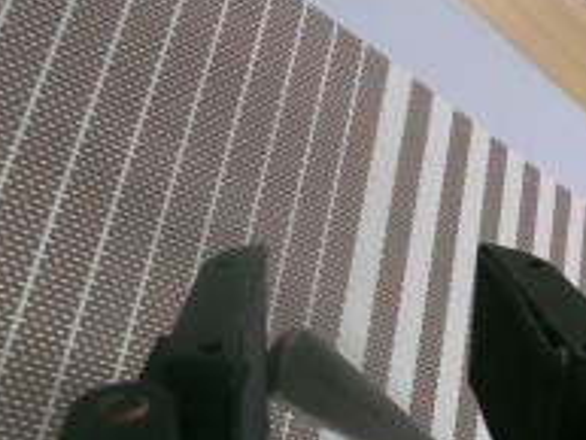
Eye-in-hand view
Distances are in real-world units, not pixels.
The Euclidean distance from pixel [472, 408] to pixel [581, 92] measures 20.7 cm.
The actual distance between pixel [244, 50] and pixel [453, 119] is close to 9.3 cm.
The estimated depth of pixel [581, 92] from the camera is 35.4 cm.
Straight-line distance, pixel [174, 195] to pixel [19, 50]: 5.0 cm.
